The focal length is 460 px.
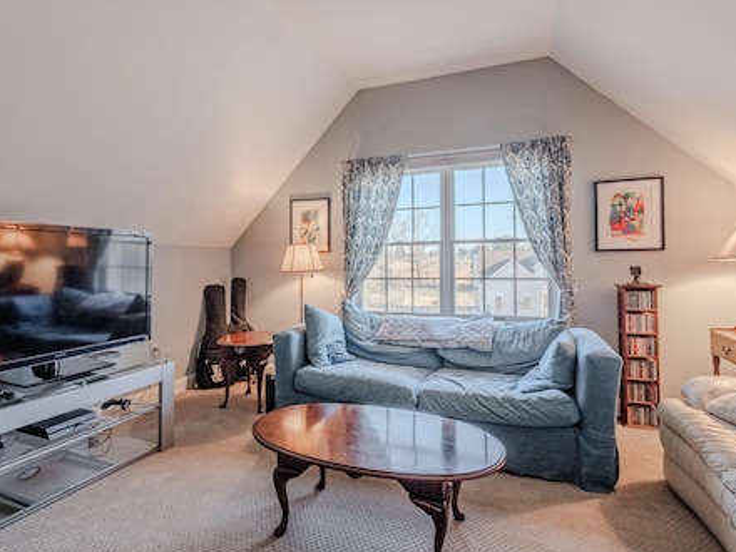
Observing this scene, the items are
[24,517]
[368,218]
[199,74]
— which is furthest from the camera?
[368,218]

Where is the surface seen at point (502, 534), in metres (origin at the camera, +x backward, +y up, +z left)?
(-2.12, -1.14, -0.58)

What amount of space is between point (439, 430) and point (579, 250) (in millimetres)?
2337

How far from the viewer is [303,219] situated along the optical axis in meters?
4.57

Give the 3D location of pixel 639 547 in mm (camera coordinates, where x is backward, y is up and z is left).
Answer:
(-2066, -1140, -1131)

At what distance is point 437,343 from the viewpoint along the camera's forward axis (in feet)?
11.5

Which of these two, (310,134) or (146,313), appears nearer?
(146,313)

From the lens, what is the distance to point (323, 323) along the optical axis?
342 cm

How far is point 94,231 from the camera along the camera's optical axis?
8.54ft

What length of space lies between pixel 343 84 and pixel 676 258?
10.0ft

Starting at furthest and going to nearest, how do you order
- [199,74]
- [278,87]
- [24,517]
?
[278,87] → [199,74] → [24,517]

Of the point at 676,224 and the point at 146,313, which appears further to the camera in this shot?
the point at 676,224

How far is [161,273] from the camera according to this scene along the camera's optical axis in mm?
3957

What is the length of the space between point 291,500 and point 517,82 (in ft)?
11.7

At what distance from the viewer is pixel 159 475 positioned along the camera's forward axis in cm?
254

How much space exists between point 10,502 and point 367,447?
6.10 ft

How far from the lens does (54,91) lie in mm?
2147

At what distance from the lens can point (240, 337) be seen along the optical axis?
3.96 metres

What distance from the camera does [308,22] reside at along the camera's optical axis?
3034 millimetres

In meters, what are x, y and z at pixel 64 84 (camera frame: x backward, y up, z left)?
(-2.16, 0.97, 1.55)

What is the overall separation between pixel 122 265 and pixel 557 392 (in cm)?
275

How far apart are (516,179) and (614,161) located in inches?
29.0
